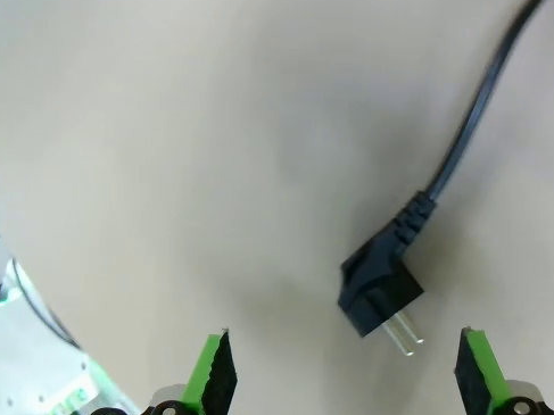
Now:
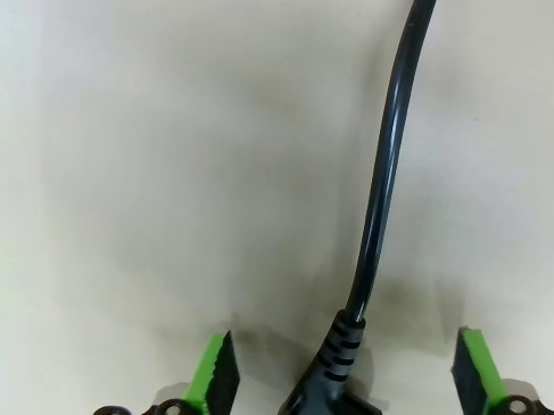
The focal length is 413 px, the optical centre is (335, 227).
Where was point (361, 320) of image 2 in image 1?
[433, 200]
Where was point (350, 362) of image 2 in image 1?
[417, 229]
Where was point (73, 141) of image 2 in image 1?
[264, 19]
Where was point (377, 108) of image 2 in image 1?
[485, 61]
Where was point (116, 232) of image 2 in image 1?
[272, 90]
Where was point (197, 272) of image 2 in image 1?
[323, 135]
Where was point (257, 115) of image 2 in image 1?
[405, 40]
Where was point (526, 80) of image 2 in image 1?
out of view
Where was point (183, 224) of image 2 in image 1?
[327, 97]
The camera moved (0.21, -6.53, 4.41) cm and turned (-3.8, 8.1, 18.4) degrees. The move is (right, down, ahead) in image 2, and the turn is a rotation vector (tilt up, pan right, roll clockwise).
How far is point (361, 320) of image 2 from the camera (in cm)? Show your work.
Match in image 1: (433, 200)
Lens distortion: small
Without the rotation = (433, 200) rotated by (3.8, -8.1, -18.4) degrees = (357, 154)
Disparity in y = 154 − 320 = -166 px
Pixels from centre = 154 − 227 = -73 px
Depth = (focal length × move down − pixels from centre × move ahead) ÷ disparity = (413 × (-6.53) − (-73) × 4.41) ÷ (-166) = (-2696.89 − (-321.93)) ÷ (-166) = -2374.96 ÷ (-166) = 14.3 cm
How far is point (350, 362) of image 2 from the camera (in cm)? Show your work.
Match in image 1: (417, 229)
Lens distortion: small
Without the rotation = (417, 229) rotated by (3.8, -8.1, -18.4) degrees = (351, 186)
Disparity in y = 186 − 362 = -176 px
Pixels from centre = 186 − 227 = -41 px
Depth = (focal length × move down − pixels from centre × move ahead) ÷ disparity = (413 × (-6.53) − (-41) × 4.41) ÷ (-176) = (-2696.89 − (-180.81)) ÷ (-176) = -2516.08 ÷ (-176) = 14.3 cm
